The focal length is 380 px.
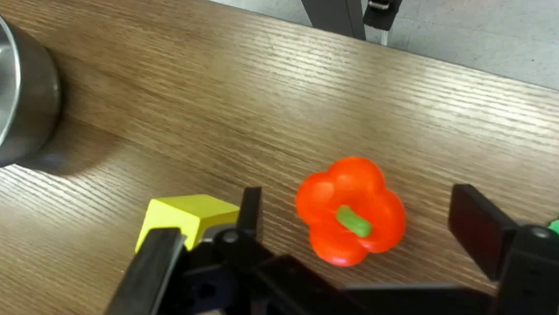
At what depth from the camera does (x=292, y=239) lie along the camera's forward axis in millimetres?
237

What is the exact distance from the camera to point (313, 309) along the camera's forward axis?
80 millimetres

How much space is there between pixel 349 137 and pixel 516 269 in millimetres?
147

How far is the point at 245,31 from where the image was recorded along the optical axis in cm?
25.8

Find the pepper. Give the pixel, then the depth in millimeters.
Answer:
[332, 195], 191 millimeters

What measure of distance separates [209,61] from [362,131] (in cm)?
11.6

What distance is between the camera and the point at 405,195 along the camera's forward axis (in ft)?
0.722

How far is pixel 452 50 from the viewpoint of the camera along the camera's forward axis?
0.850m

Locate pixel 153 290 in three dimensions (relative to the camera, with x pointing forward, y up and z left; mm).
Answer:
(92, -32, 31)

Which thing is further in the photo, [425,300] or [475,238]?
[475,238]

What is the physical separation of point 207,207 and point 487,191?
6.24 inches

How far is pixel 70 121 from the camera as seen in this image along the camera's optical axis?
11.47 inches

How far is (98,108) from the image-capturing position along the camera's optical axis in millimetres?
284

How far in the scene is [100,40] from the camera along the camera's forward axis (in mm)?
288

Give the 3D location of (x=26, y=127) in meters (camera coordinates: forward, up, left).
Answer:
(0.257, 0.020, 0.168)

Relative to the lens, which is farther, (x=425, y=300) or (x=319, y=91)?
(x=319, y=91)

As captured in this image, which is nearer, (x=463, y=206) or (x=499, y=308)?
(x=499, y=308)

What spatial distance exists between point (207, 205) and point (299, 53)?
113mm
